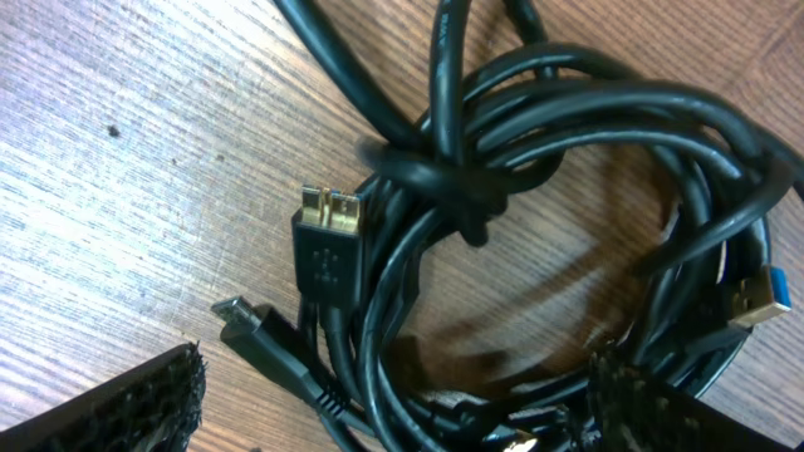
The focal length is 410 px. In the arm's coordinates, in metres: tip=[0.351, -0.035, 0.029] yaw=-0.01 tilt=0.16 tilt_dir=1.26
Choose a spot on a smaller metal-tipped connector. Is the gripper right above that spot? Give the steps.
Smaller metal-tipped connector: at (760, 301)
Spot straight below the gripper: (396, 328)
Error right in the image ≈ 0.089 m
Error up in the image ≈ 0.015 m
Image right, in the arm's axes = (cos(yaw), sin(yaw)) = (cos(-0.01), sin(-0.01)) = (1.000, -0.010)
Image up, in the arm's axes = (-sin(yaw), cos(yaw)) = (0.010, 1.000)
Move = error right × image right + error up × image up = 0.089 × (1.000, -0.010) + 0.015 × (0.010, 1.000) = (0.089, 0.014) m
Goal = tip + move = (0.351, -0.035) + (0.089, 0.014) = (0.440, -0.021) m
Distance to move = √(0.089² + 0.014²) = 0.090 m
Lined up (within 0.02 m)? 0.090 ≥ 0.02, so no
